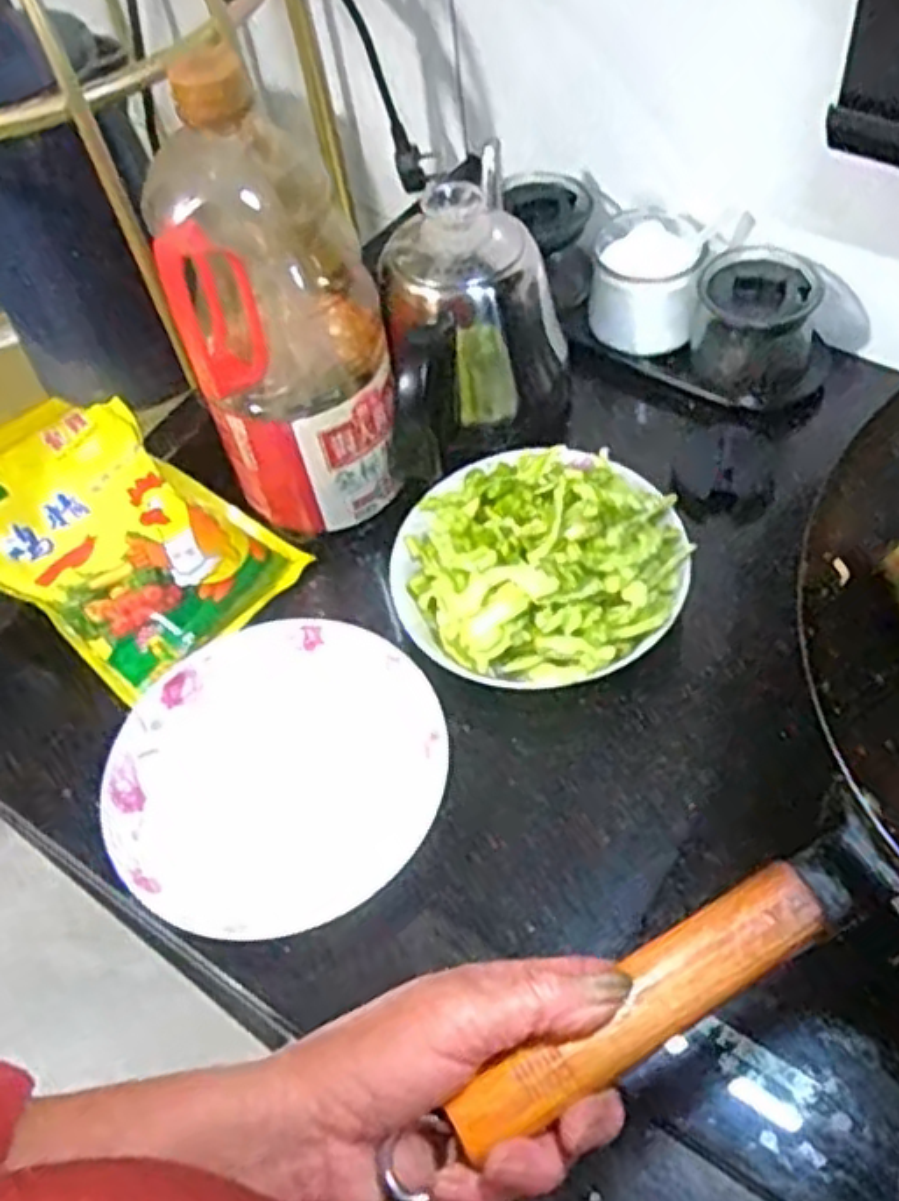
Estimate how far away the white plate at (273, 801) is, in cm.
55.0
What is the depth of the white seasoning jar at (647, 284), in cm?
75.2
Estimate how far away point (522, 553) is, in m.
0.58
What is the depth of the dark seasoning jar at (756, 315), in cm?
71.7
